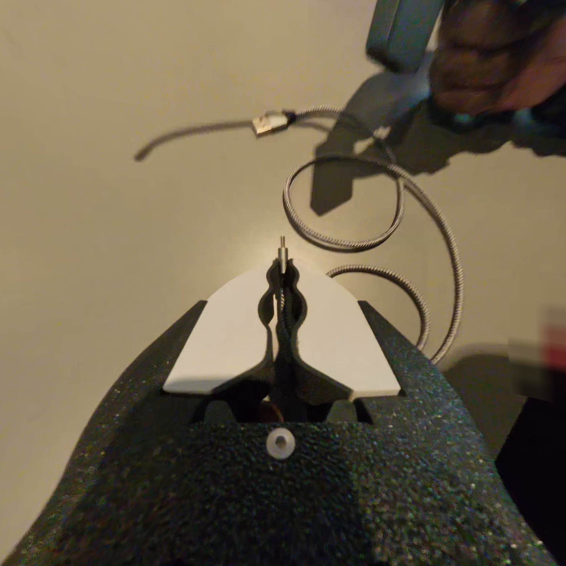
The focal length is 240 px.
Prompt: Depth-wise, which is further back, pixel (158, 23) or pixel (225, 253)? Use a full sentence.
Response: From the camera's viewpoint, the farther of pixel (158, 23) and pixel (225, 253) is pixel (158, 23).

Prompt: I want to know how far the beige table @ (122, 214) is from the camera. Use a full sentence.
Response: From where the picture was taken, the beige table @ (122, 214) is about 16.1cm away.

Prompt: Find the distance between pixel (60, 355) and the camera. Use a full sentence.
Response: Along the camera's viewing axis, pixel (60, 355) is 13.6cm out.

Prompt: Pixel (489, 261) is how far from pixel (158, 23)? Use a full sentence.
Response: The direct distance between pixel (158, 23) and pixel (489, 261) works out to 33.8cm.

Prompt: At what distance from the camera does pixel (504, 440) appear? Use a full sentence.
Response: From the lens, pixel (504, 440) is about 14.6cm away.

Prompt: Checking: how far is pixel (422, 49) from my camera right now? Use a full sentence.
Response: The camera is separated from pixel (422, 49) by 10.5cm.

Prompt: Depth of pixel (489, 261) from the viewer? Use a full sentence.
Response: Pixel (489, 261) has a depth from the camera of 17.7cm.

Prompt: How far is pixel (66, 437) located from the beige table @ (122, 214)? Use a full sentence.
Response: A string stretched from pixel (66, 437) to the beige table @ (122, 214) would measure 13.3cm.

